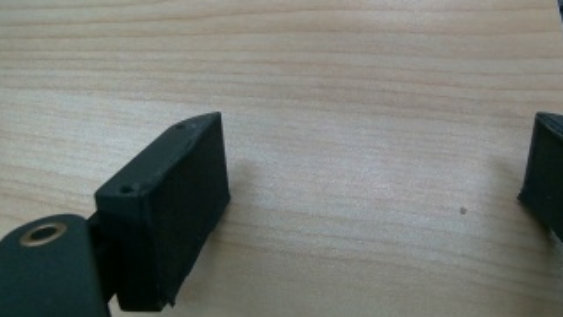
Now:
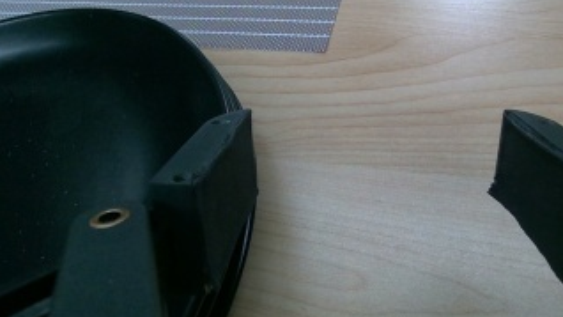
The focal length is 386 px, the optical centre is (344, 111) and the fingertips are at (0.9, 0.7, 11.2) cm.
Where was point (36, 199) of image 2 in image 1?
out of view
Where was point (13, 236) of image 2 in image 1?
out of view
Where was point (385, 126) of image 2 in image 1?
[106, 37]
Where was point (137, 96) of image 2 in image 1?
out of view
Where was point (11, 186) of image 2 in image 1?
out of view
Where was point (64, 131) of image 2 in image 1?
out of view
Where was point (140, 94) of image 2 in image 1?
out of view
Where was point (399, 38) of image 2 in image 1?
out of view
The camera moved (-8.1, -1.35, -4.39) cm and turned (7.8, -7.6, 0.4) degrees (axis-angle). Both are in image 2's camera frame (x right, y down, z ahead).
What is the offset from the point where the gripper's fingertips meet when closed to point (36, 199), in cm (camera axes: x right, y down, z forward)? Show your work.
Same point in image 1: out of view, so can't triangulate
Depth ≈ 16.1 cm
Right of the camera ≈ -13.0 cm
Down from the camera ≈ 3.7 cm
Offset = (right, down, depth) − fingertips = (-13.0, 3.7, 16.1) − (0.9, 0.7, 11.2) = (-13.9, 3.0, 4.9) cm
Between the fingers? no
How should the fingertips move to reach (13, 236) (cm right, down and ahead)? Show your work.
Same point in image 1: out of view, so can't triangulate
Depth ≈ 14.7 cm
Right of the camera = (x − centre x) × depth ÷ focal length = (13 − 344) × 14.7 ÷ 386 = -12.6 cm
Down from the camera = (y − centre y) × depth ÷ focal length = (236 − 111) × 14.7 ÷ 386 = 4.8 cm
Offset = (right, down, depth) − fingertips = (-12.6, 4.8, 14.7) − (0.9, 0.7, 11.2) = (-13.5, 4.1, 3.5) cm
Between the fingers? no
